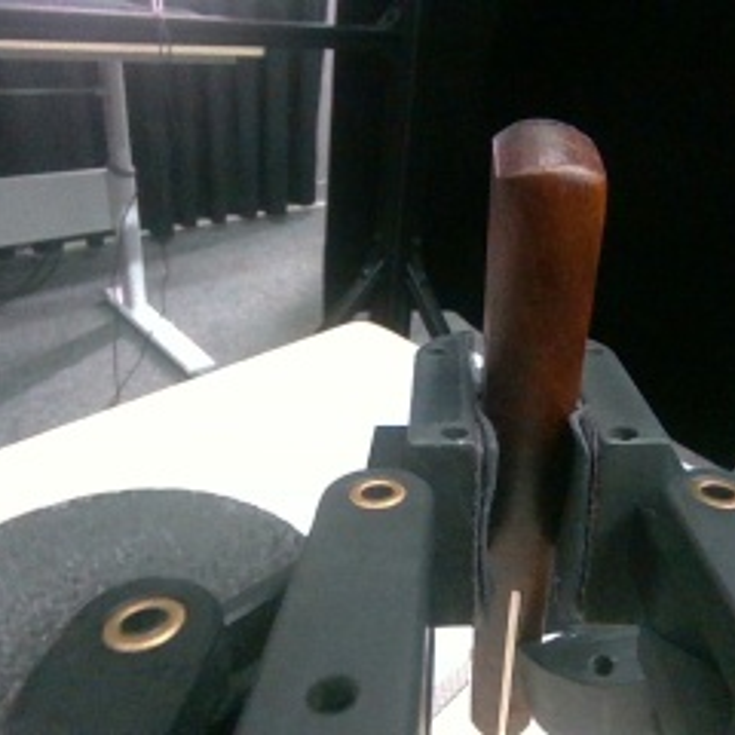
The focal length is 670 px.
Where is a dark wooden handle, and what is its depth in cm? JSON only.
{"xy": [549, 173], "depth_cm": 7.2}
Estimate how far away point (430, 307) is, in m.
1.503
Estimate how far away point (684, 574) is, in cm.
6.6
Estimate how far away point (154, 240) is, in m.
2.248
